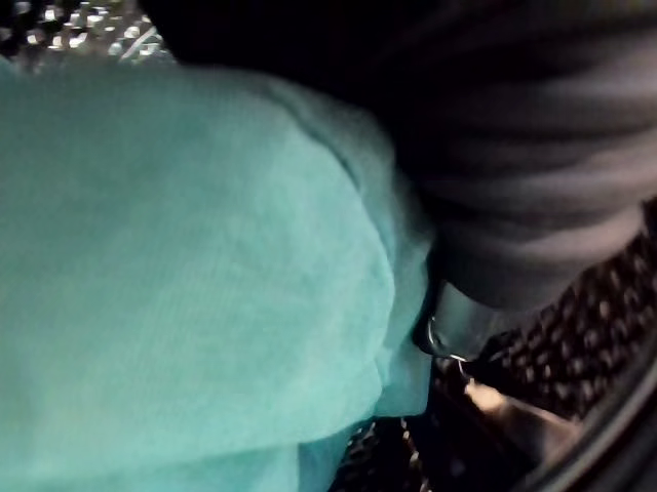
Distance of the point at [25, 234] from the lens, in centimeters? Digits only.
4
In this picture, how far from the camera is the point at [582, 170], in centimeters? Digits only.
5
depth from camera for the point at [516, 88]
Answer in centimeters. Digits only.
4
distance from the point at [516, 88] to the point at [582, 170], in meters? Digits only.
0.02
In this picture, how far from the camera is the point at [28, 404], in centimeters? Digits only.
4
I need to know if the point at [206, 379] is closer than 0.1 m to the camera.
yes
